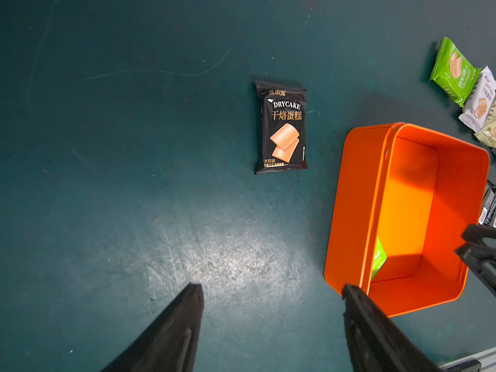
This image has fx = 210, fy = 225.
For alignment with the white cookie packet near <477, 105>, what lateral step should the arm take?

0.305 meters to the right

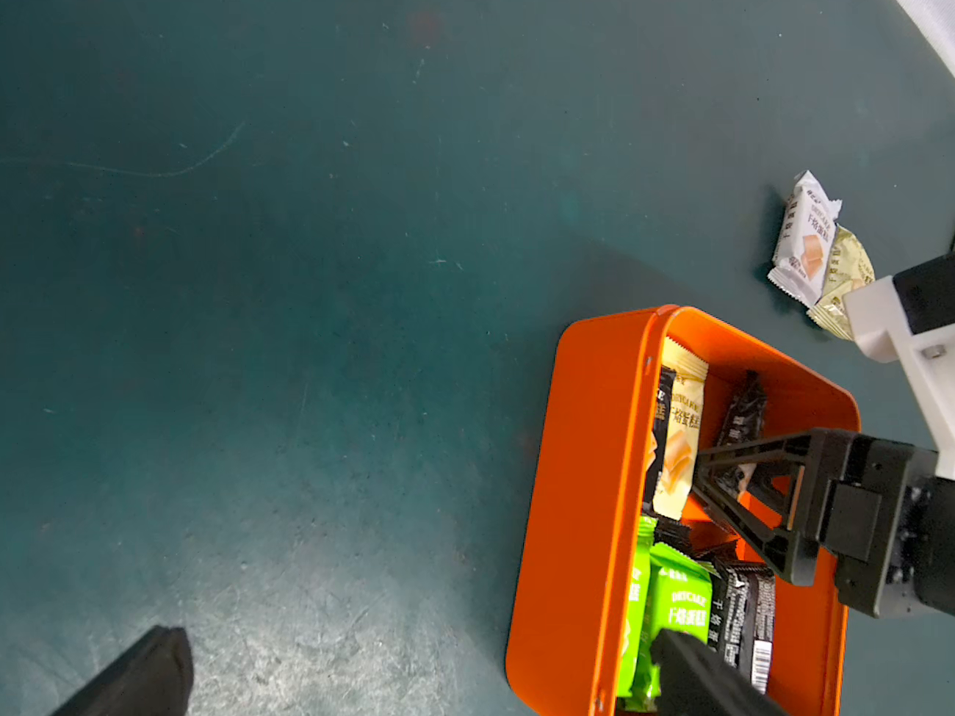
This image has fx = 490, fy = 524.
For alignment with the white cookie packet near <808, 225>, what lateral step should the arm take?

0.268 meters to the right

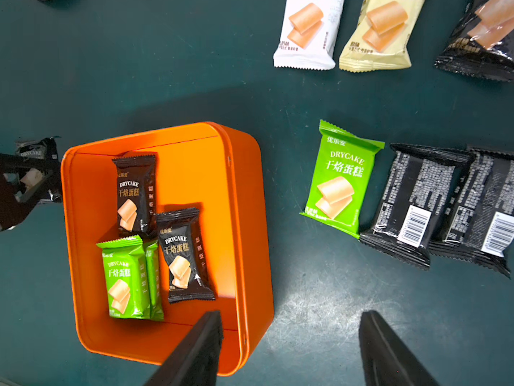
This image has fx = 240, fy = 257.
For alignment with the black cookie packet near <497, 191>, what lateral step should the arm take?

0.144 meters to the right

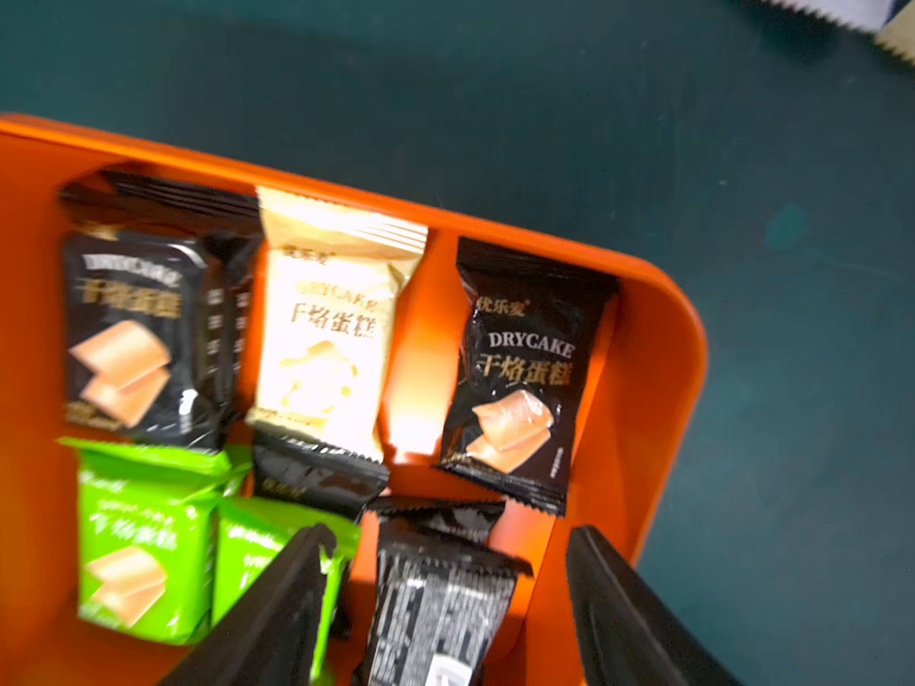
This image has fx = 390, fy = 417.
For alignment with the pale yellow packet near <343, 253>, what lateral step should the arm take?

0.030 meters to the left

